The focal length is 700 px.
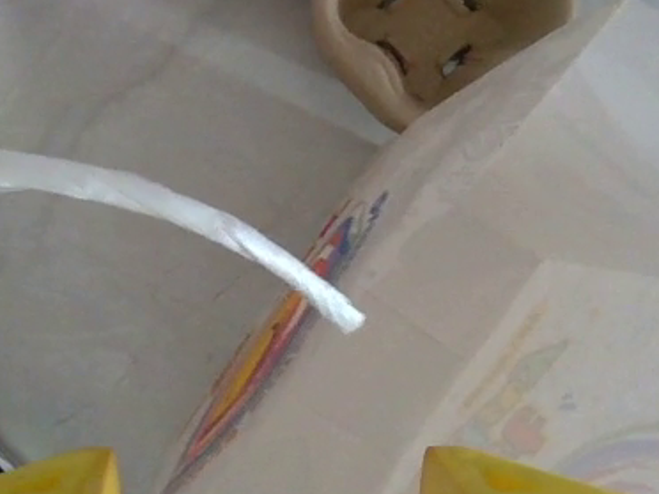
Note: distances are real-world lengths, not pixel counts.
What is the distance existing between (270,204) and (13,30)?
17.2 centimetres

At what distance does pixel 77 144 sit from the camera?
0.370 m

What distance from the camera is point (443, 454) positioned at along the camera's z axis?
8.9 centimetres

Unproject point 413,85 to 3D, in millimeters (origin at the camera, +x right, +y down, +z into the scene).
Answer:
(39, -76, 332)

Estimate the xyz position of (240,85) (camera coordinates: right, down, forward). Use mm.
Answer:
(-49, -88, 376)

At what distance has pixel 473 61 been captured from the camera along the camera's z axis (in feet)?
1.052

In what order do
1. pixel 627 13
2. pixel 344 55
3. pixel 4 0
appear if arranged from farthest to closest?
pixel 4 0, pixel 344 55, pixel 627 13

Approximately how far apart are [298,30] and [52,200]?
0.540 feet

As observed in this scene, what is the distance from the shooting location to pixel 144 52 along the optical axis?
37.1 cm

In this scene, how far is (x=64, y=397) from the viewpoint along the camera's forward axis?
0.376 metres

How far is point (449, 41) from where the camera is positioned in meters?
0.343

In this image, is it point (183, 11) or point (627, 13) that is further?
point (183, 11)

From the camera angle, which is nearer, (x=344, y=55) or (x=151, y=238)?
(x=344, y=55)

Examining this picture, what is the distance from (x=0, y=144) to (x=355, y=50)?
0.204 metres

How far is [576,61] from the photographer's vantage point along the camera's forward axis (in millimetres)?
121

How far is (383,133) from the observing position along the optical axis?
38.4cm

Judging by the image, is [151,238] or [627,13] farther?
[151,238]

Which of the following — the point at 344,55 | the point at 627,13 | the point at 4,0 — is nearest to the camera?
the point at 627,13

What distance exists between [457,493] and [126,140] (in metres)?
0.330

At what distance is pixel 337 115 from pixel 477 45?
0.085 meters

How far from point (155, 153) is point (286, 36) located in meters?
0.096

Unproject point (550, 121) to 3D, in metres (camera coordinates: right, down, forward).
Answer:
(0.038, -0.022, 0.124)

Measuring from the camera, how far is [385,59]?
314 millimetres
